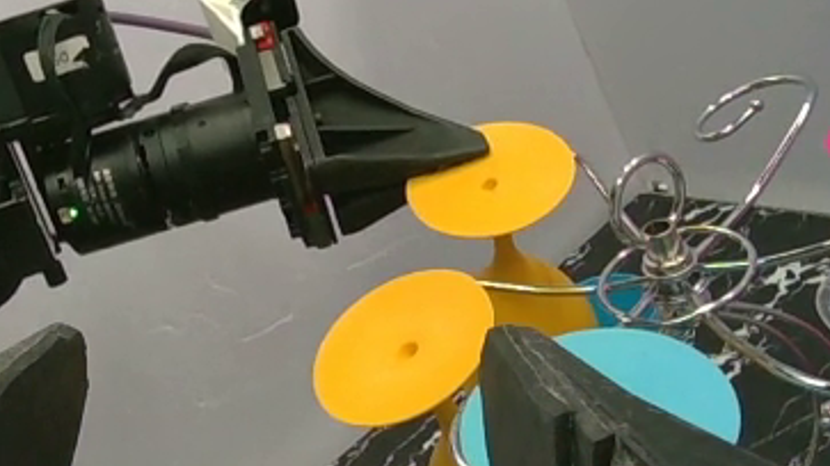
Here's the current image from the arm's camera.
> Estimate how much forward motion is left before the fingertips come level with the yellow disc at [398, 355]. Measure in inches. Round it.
4 in.
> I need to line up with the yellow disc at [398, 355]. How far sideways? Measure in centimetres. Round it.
Right by 4 cm.
